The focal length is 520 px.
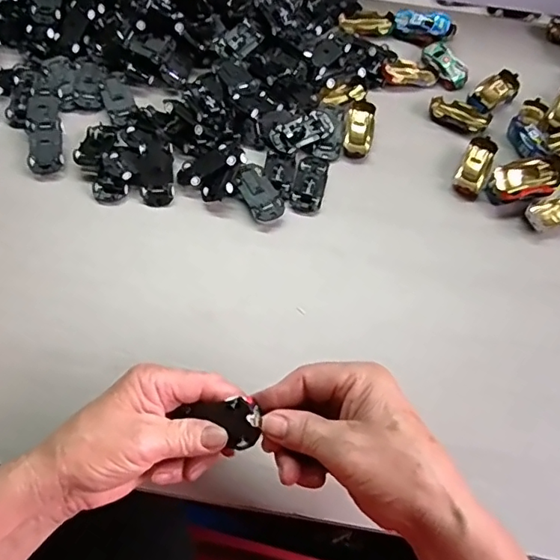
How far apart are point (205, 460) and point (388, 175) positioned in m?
0.320

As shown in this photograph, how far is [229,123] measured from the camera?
1.684 feet

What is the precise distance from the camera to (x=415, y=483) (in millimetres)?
257

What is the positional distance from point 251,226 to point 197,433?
219 mm

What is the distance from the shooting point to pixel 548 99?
1.825ft

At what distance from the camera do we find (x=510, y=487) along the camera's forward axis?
0.384m

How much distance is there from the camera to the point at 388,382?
290 mm

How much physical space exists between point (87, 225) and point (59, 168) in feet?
0.218

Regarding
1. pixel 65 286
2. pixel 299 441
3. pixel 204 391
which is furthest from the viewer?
pixel 65 286

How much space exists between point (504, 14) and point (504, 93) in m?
0.146

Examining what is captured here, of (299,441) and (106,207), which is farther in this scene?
(106,207)

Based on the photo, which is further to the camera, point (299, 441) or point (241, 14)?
point (241, 14)

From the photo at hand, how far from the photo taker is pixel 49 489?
28.9cm

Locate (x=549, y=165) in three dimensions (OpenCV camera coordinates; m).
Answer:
(0.254, -0.108, 0.485)

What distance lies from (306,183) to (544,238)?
8.99 inches

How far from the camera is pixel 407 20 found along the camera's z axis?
592mm

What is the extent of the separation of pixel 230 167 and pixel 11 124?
23.0 centimetres

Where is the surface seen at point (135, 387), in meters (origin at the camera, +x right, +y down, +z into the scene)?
(-0.088, 0.065, 0.313)

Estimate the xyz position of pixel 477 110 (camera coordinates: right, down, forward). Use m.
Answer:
(0.206, -0.177, 0.537)

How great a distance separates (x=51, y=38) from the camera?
0.547 metres

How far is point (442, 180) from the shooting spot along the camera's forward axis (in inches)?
19.87

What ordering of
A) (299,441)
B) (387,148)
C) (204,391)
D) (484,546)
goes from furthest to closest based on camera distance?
(387,148)
(204,391)
(299,441)
(484,546)

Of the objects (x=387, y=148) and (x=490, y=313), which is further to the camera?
(x=387, y=148)
